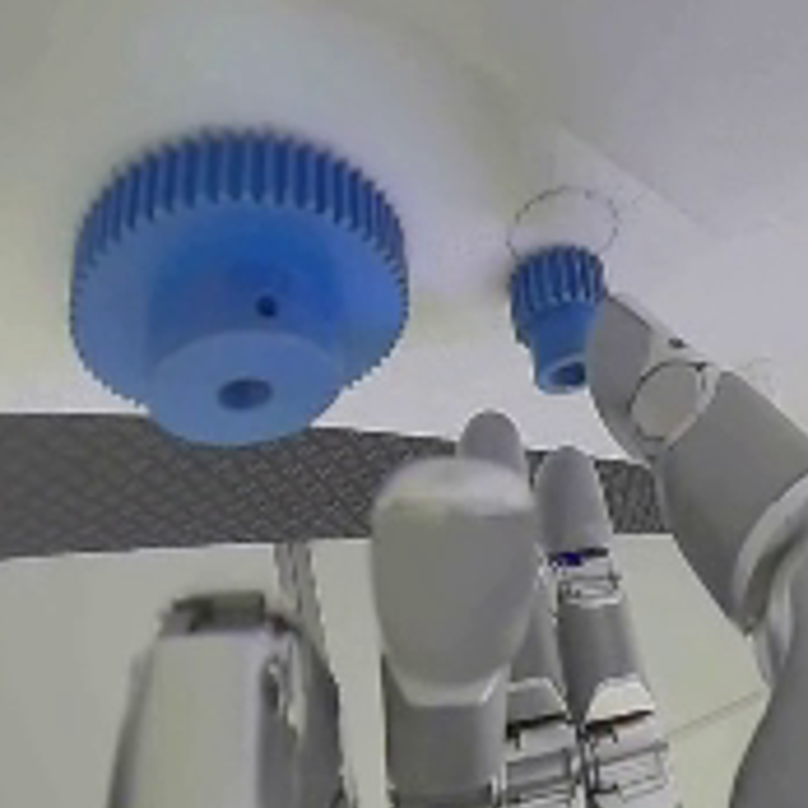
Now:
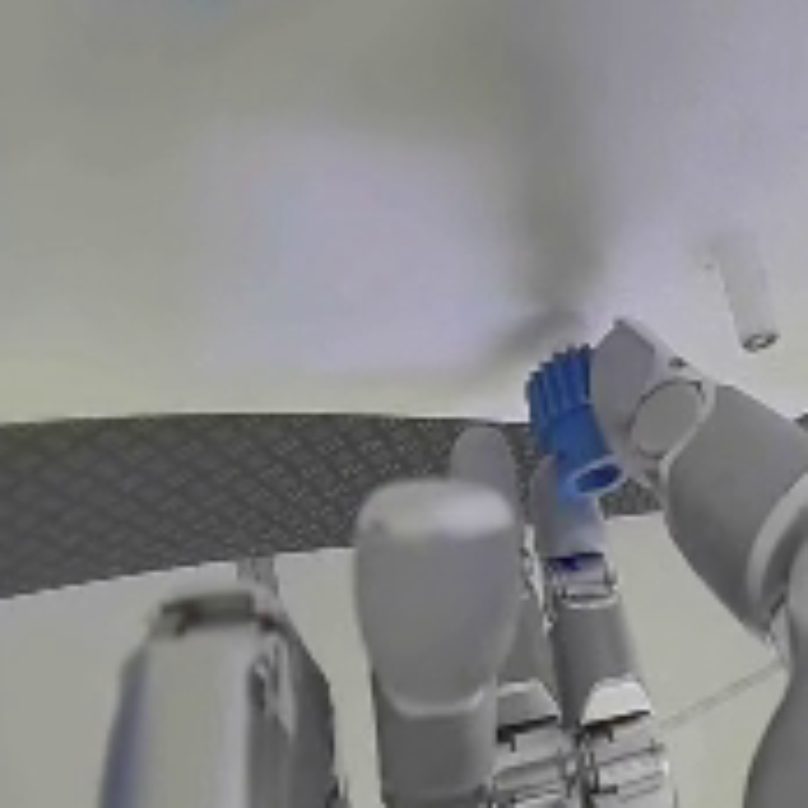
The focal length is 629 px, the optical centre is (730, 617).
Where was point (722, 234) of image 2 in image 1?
[744, 362]
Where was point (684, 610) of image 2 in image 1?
[682, 632]
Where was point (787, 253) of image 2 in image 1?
[781, 368]
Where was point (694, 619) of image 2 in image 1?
[690, 642]
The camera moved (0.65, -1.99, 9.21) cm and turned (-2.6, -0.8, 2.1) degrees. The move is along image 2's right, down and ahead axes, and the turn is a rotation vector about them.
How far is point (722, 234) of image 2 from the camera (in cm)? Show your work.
Same point in image 1: (744, 362)
Lens distortion: too large to triangulate
Estimated depth ≈ 11.6 cm
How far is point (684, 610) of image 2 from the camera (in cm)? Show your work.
Same point in image 1: (682, 632)
Lens distortion: small
Without the rotation = (682, 632) rotated by (2.6, 0.8, -2.1) degrees = (691, 605)
Shift in x = 691 - 684 = 7 px, too small to triangulate
Estimated depth ≈ 122.5 cm
